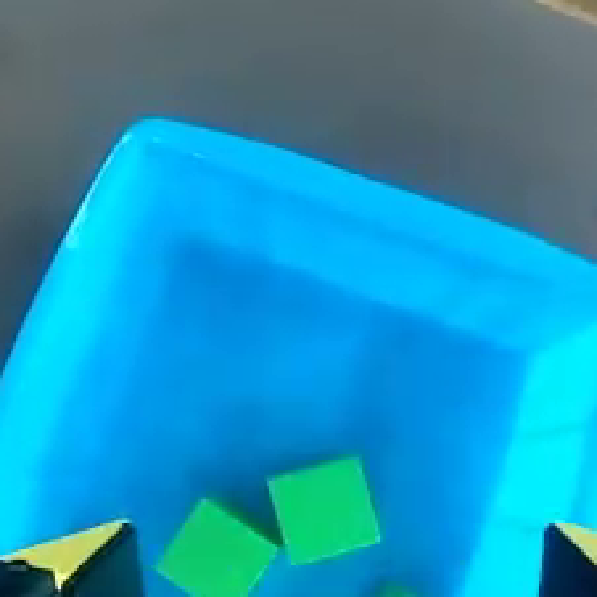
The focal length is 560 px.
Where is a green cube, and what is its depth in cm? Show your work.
Position in the image: (323, 500)
Endpoints: (278, 524), (372, 497)
Size in the image = sqrt((372 - 278)^2 + (524 - 497)^2) = 98 px
True size ≈ 3.0 cm
Distance from the camera = focal length * true size / size in the image = 560 * 3.0 / 98 = 17.1 cm
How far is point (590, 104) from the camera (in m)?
0.255
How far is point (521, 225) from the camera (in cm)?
23.4
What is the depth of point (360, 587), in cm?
18.9
